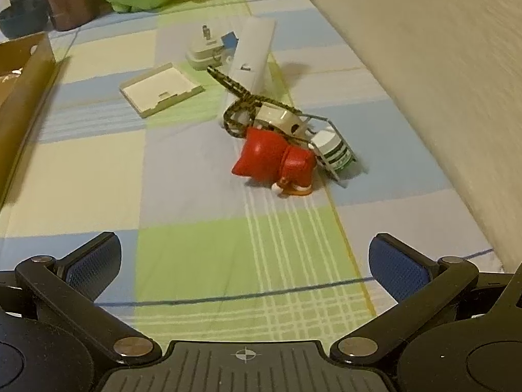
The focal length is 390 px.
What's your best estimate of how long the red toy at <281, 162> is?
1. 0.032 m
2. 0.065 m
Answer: 2.
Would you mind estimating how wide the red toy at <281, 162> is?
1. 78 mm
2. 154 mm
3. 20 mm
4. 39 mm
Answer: 4.
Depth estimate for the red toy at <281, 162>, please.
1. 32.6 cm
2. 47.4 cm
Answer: 1.
